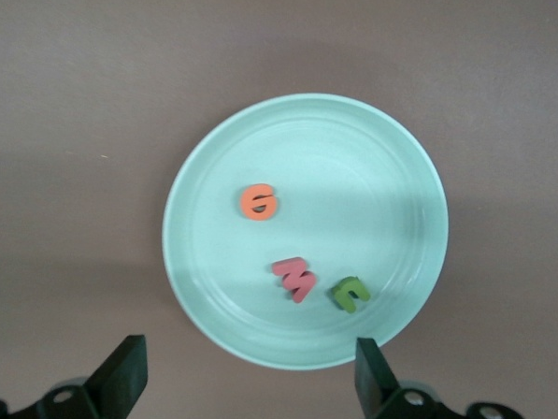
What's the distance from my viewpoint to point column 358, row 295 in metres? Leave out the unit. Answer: 0.277
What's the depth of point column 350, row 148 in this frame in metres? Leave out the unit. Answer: 0.255
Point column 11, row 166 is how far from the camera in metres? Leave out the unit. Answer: 0.250
